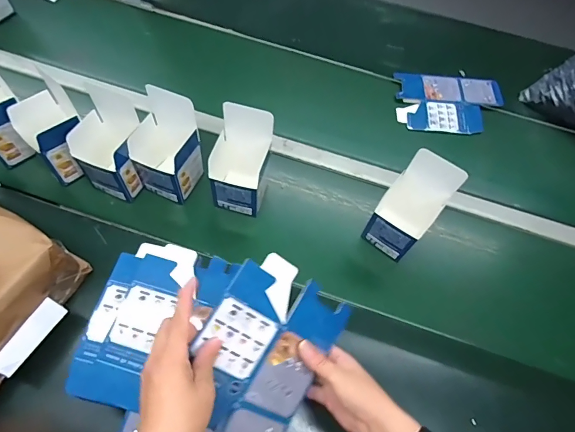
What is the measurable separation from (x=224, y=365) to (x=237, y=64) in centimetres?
66.1

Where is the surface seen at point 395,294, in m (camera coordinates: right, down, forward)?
(0.193, 0.140, 0.662)

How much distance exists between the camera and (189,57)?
0.842 m

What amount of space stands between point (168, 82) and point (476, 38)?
28.27 inches

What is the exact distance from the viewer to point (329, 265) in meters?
0.671

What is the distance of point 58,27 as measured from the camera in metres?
0.844

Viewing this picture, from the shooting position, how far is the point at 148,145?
2.014 feet

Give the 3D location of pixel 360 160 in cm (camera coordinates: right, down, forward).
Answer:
(14.9, -11.3, 75.7)

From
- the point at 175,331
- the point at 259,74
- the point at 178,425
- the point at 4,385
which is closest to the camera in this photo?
the point at 178,425

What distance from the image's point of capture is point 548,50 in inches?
35.14

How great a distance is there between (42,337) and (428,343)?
582 mm

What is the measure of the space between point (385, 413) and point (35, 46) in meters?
0.982

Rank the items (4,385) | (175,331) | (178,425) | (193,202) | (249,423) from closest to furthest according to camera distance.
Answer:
(178,425) < (175,331) < (249,423) < (4,385) < (193,202)

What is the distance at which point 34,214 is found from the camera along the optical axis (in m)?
0.619

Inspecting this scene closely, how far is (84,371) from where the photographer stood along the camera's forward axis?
1.326ft

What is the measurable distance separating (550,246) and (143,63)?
926mm

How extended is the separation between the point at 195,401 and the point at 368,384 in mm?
187

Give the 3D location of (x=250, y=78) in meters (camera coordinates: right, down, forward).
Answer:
(-0.081, -0.297, 0.806)

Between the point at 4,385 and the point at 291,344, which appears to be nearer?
the point at 291,344

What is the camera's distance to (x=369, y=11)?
890 mm

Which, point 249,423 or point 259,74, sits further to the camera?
point 259,74

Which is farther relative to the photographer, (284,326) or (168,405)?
(284,326)

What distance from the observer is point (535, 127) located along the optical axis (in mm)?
834
